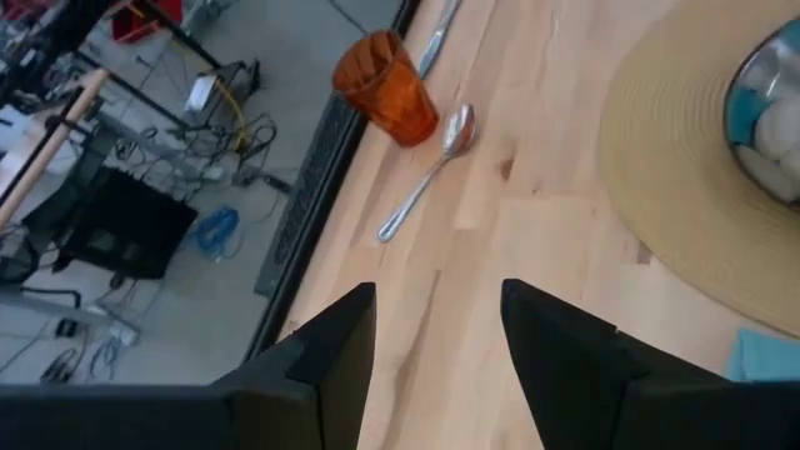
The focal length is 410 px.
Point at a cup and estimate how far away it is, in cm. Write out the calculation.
Pixel: (379, 85)
Edges: (356, 41), (408, 145)
Size in the image = √((408 - 356)² + (145 - 41)²) = 116 px
True size ≈ 13.0 cm
Depth = focal length × true size / size in the image = 410 × 13.0 / 116 = 45.9 cm
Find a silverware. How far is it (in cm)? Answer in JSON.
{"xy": [434, 44], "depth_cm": 56.6}
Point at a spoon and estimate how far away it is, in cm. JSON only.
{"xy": [459, 133], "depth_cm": 44.6}
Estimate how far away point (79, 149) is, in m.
2.030
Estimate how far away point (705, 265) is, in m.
0.285
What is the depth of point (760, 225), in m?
0.278
